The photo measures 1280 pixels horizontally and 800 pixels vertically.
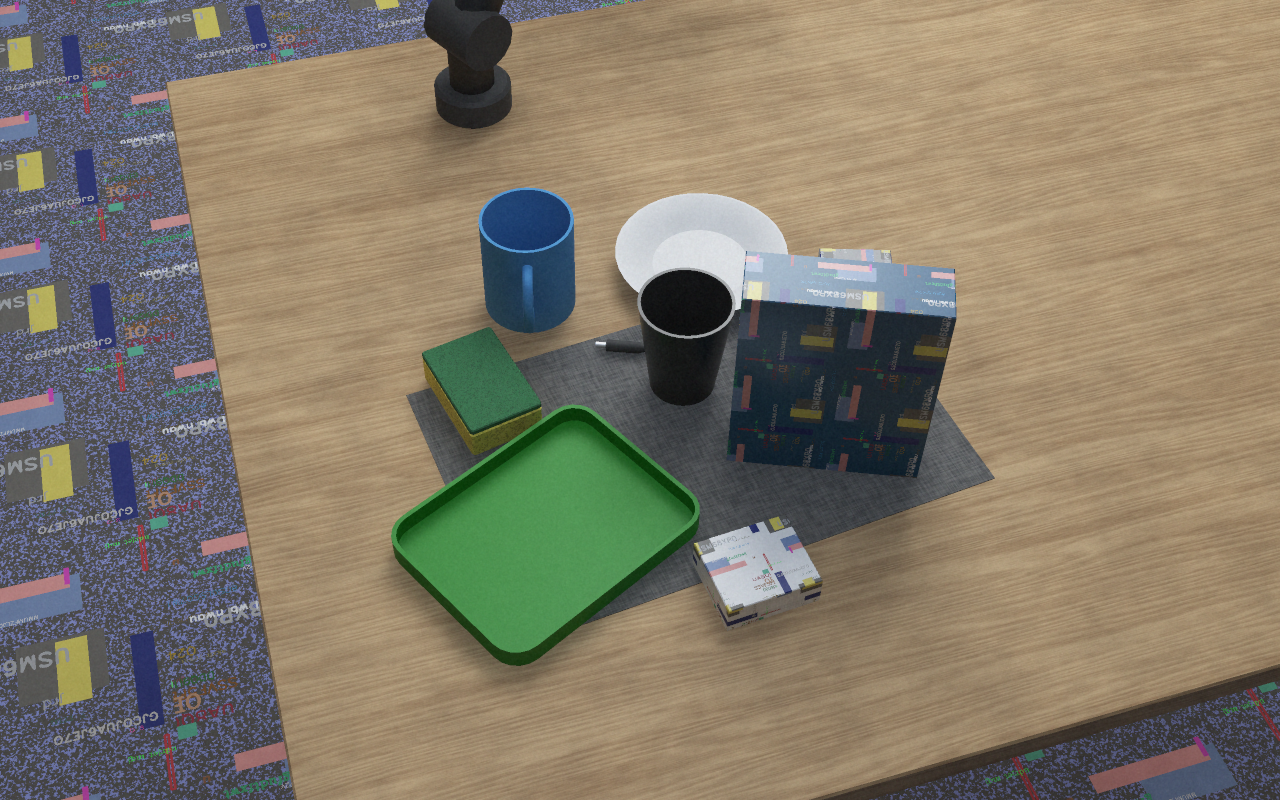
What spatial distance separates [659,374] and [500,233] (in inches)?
8.70

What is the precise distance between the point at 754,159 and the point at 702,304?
0.299 meters

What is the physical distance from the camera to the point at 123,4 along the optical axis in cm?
309.2

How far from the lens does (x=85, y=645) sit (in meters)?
2.137

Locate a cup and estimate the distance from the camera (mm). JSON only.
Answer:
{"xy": [684, 313], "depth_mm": 1418}

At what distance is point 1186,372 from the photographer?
57.35 inches

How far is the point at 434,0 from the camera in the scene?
1602 millimetres

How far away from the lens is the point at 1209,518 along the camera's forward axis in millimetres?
1346

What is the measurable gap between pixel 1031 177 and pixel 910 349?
476mm

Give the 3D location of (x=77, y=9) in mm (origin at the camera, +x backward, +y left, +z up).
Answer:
(-3079, 1118, 776)

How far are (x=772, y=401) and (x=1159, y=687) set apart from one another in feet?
1.267

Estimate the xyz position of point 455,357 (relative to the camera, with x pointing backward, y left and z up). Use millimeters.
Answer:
(-1405, 167, 39)

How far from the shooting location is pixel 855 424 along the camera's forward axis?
132.1 cm

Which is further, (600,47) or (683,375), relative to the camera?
(600,47)

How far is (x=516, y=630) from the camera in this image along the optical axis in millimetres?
1257

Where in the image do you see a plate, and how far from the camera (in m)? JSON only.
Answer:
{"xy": [695, 238], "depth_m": 1.557}

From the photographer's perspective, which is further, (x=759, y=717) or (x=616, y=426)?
(x=616, y=426)

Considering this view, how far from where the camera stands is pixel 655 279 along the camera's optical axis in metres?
1.378

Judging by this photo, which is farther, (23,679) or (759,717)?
(23,679)
